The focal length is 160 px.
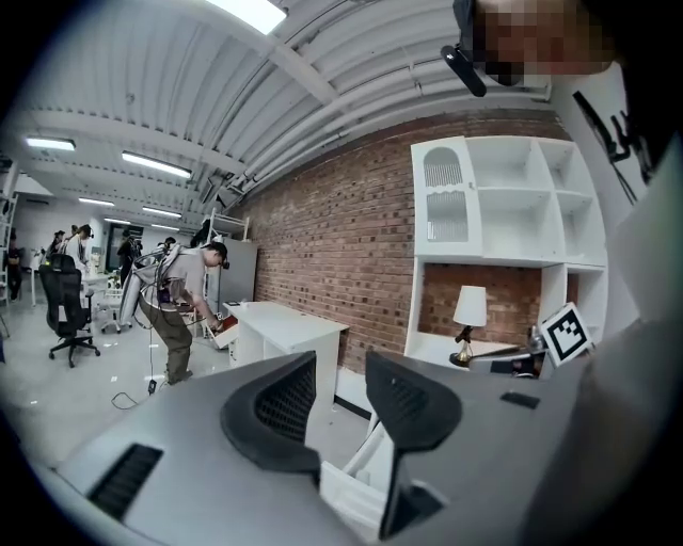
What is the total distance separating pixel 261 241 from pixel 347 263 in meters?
1.593

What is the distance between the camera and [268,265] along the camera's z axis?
6.843ft

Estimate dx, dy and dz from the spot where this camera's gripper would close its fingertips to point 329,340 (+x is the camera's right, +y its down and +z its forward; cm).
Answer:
(-9.4, 45.1, 99.6)

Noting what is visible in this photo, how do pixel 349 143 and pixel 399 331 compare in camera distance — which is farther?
pixel 349 143

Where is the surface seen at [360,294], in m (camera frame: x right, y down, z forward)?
(0.148, 0.189, 1.244)

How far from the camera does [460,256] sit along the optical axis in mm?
622

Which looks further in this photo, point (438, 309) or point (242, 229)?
point (242, 229)

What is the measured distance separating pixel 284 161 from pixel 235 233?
191.8 cm

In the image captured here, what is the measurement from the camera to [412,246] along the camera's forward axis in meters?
1.034

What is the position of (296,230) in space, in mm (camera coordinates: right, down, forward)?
(-513, -456, 1777)

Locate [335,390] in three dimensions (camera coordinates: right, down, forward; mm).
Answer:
(-49, 1069, 1240)

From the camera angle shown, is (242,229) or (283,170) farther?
(242,229)

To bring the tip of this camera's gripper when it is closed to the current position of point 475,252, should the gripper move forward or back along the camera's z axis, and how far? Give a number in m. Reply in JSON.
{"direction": "forward", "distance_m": 0.451}

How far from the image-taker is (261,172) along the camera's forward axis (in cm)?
196.1

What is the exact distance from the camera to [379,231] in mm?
1185

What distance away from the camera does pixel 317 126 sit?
1.446 metres

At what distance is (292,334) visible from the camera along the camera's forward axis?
986 millimetres

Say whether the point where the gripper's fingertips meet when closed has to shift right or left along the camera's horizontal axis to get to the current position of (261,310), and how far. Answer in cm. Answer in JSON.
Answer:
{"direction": "left", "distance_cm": 78.0}

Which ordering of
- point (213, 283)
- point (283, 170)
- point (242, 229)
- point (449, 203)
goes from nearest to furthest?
point (449, 203), point (213, 283), point (283, 170), point (242, 229)

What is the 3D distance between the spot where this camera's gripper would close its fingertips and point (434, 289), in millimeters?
1007

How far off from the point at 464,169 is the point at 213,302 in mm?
2665

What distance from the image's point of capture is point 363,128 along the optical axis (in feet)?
4.144

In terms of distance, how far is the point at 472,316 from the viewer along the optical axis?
58.4 cm

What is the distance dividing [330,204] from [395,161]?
70.4cm

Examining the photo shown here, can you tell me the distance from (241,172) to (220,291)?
2059 millimetres

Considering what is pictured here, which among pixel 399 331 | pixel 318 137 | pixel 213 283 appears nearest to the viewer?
pixel 399 331

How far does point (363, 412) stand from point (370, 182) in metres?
1.918
